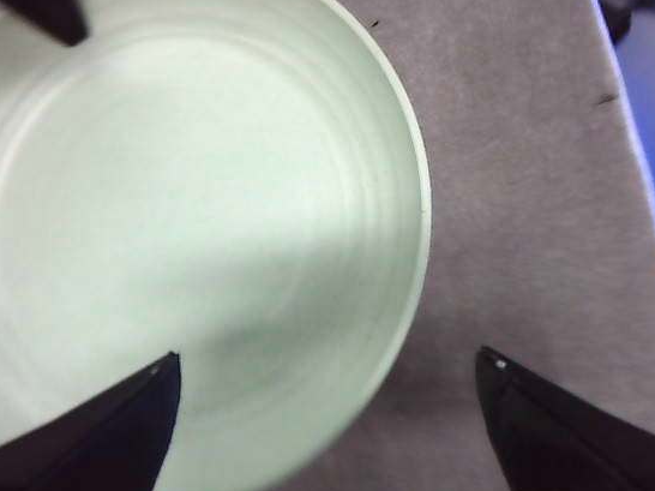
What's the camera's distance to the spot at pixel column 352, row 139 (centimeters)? Around 21.2 centimeters.
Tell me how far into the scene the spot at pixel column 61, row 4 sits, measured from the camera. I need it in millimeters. Around 211 millimeters.
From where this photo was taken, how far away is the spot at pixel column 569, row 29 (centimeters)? Around 30.7 centimeters.
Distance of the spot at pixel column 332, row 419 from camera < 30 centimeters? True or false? True.
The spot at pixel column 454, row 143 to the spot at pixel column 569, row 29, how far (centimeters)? Around 8.6 centimeters.
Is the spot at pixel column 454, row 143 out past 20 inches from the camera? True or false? False.
